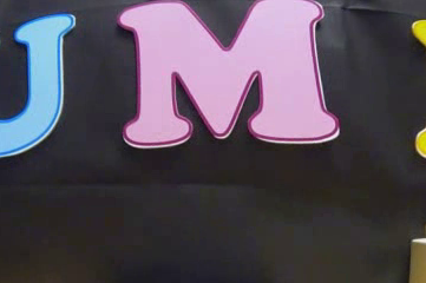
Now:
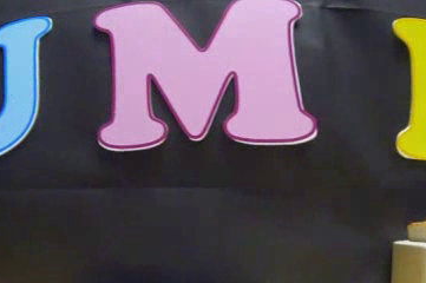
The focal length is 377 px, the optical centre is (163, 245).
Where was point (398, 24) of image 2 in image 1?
[417, 26]
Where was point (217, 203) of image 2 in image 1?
[241, 200]
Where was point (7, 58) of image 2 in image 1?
[31, 55]
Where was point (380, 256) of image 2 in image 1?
[399, 254]
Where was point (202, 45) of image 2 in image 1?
[226, 44]
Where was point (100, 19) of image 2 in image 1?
[125, 17]
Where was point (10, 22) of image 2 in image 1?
[32, 20]
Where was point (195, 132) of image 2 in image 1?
[220, 130]
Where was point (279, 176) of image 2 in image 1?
[301, 174]
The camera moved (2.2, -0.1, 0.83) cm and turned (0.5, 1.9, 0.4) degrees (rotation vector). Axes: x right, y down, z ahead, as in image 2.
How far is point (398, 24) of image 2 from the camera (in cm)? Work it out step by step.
Match in image 1: (417, 26)
Lens distortion: too large to triangulate
Estimated depth ≈ 48.1 cm
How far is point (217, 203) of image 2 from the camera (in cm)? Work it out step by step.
Match in image 1: (241, 200)
Lens distortion: too large to triangulate
Estimated depth ≈ 67.5 cm
